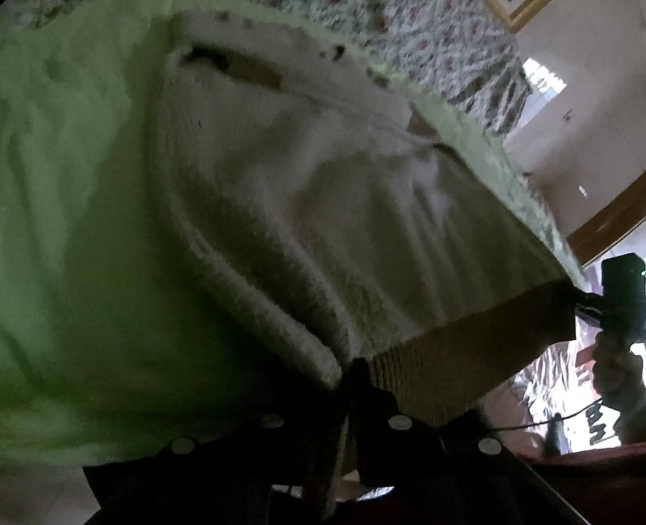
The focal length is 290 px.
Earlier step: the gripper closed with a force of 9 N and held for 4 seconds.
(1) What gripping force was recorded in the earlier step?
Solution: 9 N
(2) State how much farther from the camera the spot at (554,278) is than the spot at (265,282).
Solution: 6.3 inches
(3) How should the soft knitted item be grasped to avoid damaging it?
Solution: Gently, without pulling or snagging the knit
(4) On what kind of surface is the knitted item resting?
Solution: A green cloth
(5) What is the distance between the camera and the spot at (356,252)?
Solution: 7.9 inches
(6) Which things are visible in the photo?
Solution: A greyish-beige garment, a green cloth, a floral-patterned fabric, dark gripper hardware and a hand holding a dark device are visible.
